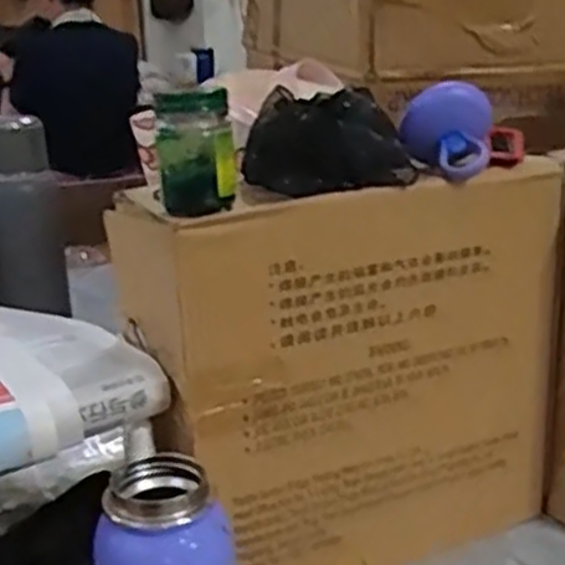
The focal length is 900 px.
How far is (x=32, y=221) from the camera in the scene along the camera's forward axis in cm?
99.8

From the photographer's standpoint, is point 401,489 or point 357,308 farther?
point 401,489

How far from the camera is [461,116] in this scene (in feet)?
1.935

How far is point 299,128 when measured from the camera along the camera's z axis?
52.4 centimetres

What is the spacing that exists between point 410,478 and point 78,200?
0.569 metres

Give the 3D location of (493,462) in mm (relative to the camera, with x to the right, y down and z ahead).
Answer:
(155, 132, 649)

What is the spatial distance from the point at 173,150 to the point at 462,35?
404 millimetres

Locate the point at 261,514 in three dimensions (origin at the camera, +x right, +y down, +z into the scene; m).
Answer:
(-0.014, 0.150, 0.573)

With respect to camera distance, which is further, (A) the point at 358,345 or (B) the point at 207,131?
(A) the point at 358,345

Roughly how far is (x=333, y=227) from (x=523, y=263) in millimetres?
154

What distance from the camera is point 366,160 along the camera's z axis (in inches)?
21.92

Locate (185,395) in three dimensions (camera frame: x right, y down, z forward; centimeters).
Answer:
(-5.8, 6.8, 53.4)

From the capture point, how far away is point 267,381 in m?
0.549

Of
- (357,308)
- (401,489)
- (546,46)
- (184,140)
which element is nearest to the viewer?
(184,140)

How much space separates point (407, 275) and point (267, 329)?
10.1 centimetres

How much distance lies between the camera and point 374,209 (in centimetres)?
54.9

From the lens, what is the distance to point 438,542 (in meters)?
0.643

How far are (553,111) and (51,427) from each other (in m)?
0.565

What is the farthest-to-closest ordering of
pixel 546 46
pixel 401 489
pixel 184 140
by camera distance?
pixel 546 46
pixel 401 489
pixel 184 140

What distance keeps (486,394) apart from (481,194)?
0.147 m

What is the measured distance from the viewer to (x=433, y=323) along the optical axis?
0.593m

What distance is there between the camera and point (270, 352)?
54.3 centimetres

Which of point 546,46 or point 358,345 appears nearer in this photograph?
point 358,345
